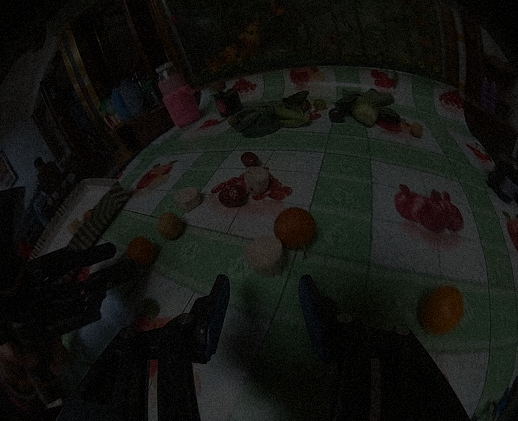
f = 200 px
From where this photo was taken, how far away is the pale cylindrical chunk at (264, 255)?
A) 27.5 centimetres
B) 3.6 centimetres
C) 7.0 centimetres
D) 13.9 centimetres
D) 13.9 centimetres
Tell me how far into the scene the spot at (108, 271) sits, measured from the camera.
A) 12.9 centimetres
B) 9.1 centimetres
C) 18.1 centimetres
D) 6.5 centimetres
A) 12.9 centimetres
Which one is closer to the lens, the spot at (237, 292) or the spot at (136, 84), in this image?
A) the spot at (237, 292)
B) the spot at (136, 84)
A) the spot at (237, 292)
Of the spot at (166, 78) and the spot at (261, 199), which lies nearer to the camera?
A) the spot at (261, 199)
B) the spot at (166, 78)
A) the spot at (261, 199)
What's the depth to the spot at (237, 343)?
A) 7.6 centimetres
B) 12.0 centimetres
B) 12.0 centimetres
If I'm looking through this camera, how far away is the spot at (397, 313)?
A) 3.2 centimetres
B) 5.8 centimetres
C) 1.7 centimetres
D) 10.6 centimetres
D) 10.6 centimetres
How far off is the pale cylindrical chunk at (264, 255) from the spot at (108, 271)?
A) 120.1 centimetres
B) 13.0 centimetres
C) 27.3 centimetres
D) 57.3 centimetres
B) 13.0 centimetres
